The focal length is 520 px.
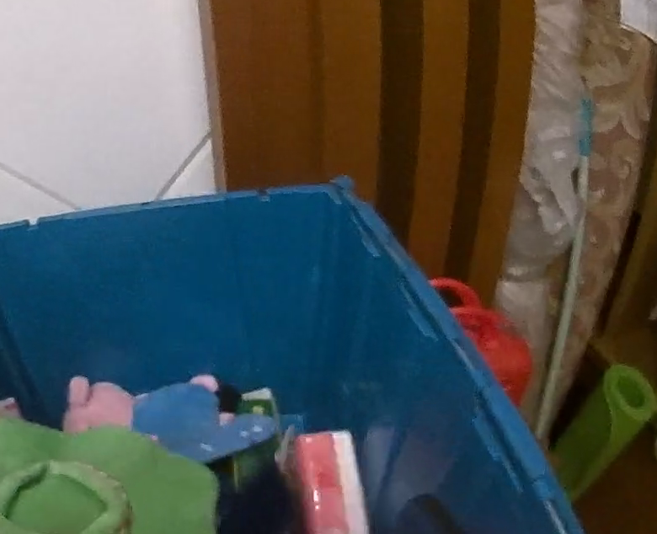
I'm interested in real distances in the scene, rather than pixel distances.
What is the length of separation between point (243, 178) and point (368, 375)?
331 millimetres

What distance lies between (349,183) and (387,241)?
115 mm

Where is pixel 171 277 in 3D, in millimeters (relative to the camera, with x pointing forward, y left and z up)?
(517, 160, -10)

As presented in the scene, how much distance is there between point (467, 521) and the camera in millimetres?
269

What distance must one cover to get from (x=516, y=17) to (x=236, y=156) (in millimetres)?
470

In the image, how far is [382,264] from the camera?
0.403m

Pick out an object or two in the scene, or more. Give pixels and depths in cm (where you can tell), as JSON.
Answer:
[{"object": "red-and-white trimmed ring", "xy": [68, 529]}, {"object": "red container", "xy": [488, 335], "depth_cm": 73.1}, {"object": "blue plastic crate", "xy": [159, 310], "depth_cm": 52.7}, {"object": "rolled green mat", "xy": [606, 419], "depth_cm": 98.8}]

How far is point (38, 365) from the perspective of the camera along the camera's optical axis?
50.5 centimetres

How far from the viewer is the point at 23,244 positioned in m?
0.453

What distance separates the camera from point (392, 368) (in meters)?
0.386

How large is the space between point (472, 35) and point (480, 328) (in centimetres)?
41.0

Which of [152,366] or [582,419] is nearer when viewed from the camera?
[152,366]

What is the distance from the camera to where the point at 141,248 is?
49.3cm

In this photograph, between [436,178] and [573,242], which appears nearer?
[436,178]

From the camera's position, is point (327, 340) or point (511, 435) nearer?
point (511, 435)

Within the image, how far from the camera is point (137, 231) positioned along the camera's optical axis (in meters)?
0.485

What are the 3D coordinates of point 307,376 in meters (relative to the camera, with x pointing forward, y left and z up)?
(0.609, 0.024, -0.128)

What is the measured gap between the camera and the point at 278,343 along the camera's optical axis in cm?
58.3
